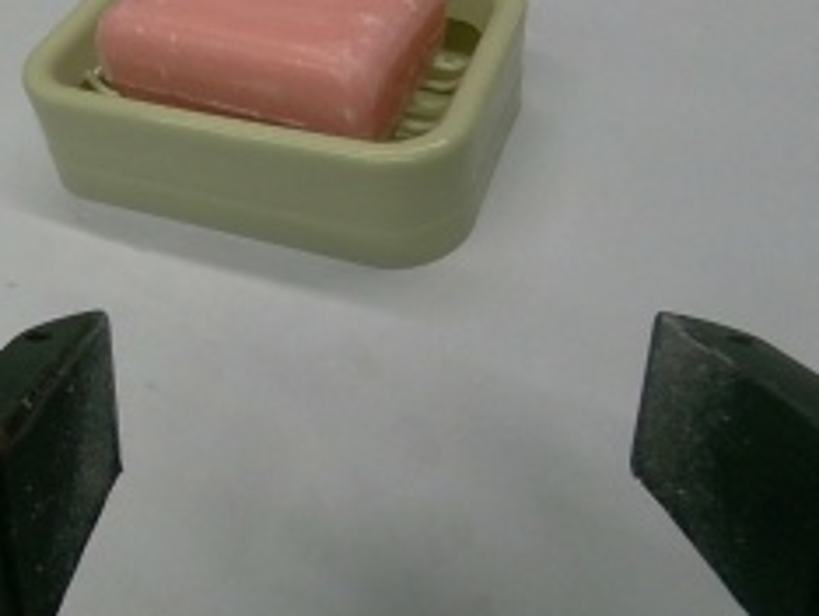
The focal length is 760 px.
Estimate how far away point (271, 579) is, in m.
0.15
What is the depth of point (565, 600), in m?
0.14
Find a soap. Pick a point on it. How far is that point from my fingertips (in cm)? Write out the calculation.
Where the fingertips would meet: at (374, 376), depth ≈ 11.2 cm
Soap: at (271, 29), depth ≈ 17.7 cm
Forward = object depth − fingertip depth = 17.7 − 11.2 = 6.5 cm
Right of the fingertips ≈ -1.9 cm
Down from the fingertips ≈ -7.7 cm
Distance = √(forward² + right² + down²) = √(6.5² + (-1.9)² + (-7.7)²) = 10.3 cm
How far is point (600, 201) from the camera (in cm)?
19.6
